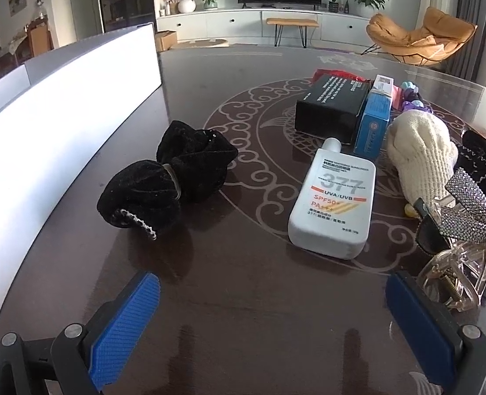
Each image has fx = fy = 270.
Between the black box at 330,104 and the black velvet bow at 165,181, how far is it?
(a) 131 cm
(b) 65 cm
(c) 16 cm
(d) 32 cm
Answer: c
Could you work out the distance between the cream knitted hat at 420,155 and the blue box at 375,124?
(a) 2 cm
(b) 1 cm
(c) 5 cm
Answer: c
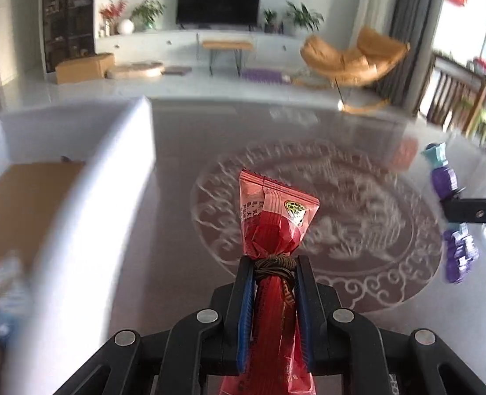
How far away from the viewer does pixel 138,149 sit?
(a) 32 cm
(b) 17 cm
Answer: a
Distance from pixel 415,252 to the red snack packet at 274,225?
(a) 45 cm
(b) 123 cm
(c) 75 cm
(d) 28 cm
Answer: d
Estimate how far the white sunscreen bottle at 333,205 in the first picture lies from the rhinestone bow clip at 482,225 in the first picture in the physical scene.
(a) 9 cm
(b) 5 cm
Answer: a
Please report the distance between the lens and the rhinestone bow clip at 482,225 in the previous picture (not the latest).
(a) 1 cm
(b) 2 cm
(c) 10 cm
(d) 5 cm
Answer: c
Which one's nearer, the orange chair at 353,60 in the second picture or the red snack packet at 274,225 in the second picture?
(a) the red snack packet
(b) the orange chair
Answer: a
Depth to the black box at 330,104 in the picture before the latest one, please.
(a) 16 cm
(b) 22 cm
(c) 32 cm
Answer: b
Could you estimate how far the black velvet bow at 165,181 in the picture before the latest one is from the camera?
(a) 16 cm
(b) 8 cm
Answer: a
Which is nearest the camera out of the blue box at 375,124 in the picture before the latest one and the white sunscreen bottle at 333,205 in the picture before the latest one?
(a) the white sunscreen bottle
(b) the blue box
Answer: a
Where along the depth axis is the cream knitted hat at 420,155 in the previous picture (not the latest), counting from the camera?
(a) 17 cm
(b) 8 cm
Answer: a
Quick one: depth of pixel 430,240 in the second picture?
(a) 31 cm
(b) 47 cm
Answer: a
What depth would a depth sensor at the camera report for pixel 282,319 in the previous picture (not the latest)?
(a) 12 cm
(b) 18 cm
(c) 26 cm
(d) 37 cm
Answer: a
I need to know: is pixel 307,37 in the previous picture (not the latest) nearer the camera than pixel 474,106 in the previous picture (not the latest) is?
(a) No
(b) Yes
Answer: a
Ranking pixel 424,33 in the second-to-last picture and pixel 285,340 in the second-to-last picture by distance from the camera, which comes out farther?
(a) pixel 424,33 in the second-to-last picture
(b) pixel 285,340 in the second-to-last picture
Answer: a
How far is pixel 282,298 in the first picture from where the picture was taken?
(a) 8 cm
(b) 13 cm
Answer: b
